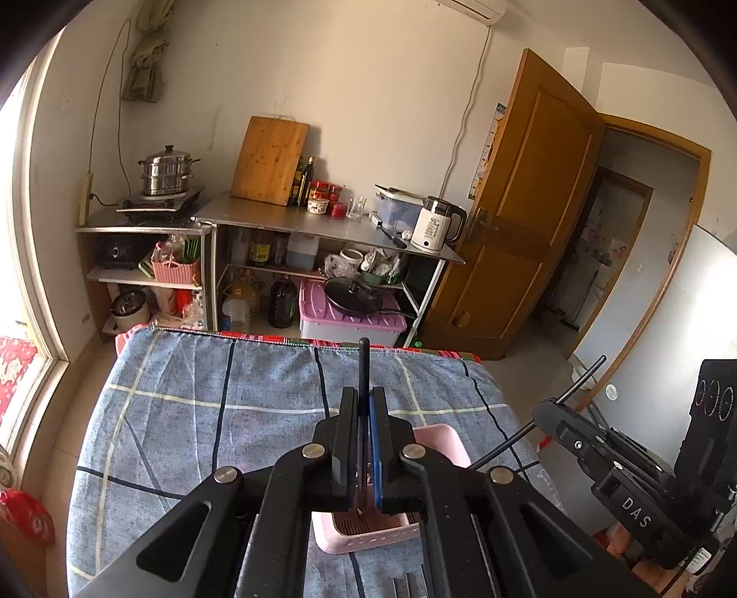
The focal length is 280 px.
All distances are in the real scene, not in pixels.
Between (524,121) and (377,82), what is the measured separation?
0.761 metres

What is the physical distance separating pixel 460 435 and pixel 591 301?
12.707 ft

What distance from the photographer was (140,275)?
3.197 feet

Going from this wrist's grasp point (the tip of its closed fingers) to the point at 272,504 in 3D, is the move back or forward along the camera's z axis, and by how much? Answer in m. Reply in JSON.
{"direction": "back", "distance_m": 0.075}

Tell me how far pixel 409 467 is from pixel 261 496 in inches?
1.70

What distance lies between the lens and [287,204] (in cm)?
130.8

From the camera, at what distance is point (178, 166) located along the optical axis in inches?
34.55

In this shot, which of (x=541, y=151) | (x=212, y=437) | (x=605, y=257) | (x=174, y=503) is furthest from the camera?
(x=605, y=257)

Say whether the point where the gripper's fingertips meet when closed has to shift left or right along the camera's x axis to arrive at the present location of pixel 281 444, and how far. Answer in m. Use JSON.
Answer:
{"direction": "left", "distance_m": 0.117}

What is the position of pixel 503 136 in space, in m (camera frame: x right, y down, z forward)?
(0.650, -0.874, 1.007)

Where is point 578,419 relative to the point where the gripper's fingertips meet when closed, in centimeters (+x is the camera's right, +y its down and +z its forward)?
(13.3, 2.6, 0.1)

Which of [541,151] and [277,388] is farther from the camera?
[541,151]

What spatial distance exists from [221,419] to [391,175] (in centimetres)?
144.2

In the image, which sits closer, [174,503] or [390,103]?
[174,503]

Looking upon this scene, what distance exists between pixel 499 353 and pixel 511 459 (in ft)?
5.528

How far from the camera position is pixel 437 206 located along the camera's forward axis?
111.3 centimetres

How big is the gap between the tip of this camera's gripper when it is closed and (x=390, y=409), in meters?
0.360

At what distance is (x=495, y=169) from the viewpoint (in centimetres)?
111.0

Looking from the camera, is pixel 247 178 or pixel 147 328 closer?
pixel 147 328

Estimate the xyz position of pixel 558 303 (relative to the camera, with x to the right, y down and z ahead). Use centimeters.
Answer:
(246.2, -23.7, 300.1)

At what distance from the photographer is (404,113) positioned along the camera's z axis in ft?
3.899

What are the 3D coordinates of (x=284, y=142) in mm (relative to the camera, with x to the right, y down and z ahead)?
(-391, -875, 1138)

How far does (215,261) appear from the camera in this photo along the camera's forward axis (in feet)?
3.435

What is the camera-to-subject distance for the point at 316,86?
102.8 centimetres

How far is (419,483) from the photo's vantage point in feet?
0.231

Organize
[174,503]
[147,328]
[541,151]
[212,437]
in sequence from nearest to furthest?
[174,503]
[212,437]
[147,328]
[541,151]

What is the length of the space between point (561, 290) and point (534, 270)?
1944mm
